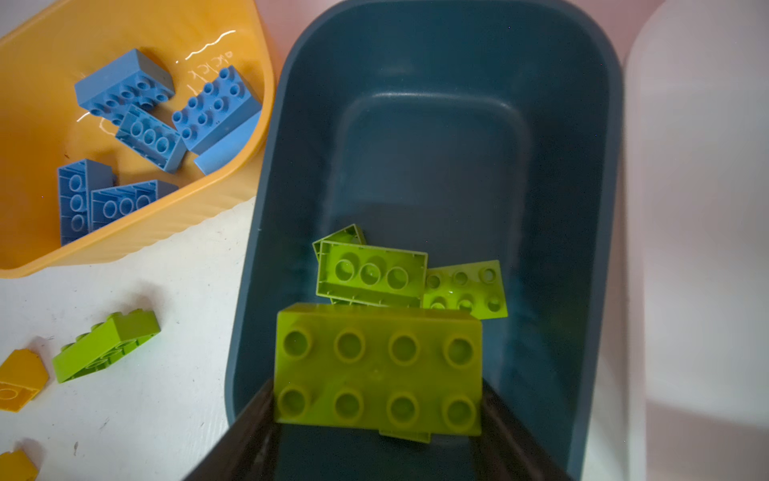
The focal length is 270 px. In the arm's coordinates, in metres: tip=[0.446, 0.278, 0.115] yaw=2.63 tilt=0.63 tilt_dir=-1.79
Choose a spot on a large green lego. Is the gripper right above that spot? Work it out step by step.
Large green lego: pixel (377, 366)
Going straight down, the gripper lands at: (365, 393)
Offset right in the image ≈ 0.007 m
Offset up in the image ≈ 0.014 m
Image right, in the arm's axes = (cos(yaw), sin(yaw)) = (cos(2.63), sin(2.63)) = (-0.872, 0.490)
Image up, in the arm's axes = (-sin(yaw), cos(yaw)) = (-0.490, -0.872)
Move = offset right × image right + offset up × image up = 0.007 × (-0.872, 0.490) + 0.014 × (-0.490, -0.872) = (-0.013, -0.009) m
Target = tip + move = (0.446, 0.278) + (-0.013, -0.009) = (0.433, 0.269) m
Distance to move = √((-0.013)² + (-0.009)²) = 0.016 m
Lined up (within 0.02 m)? 0.016 < 0.02, so yes
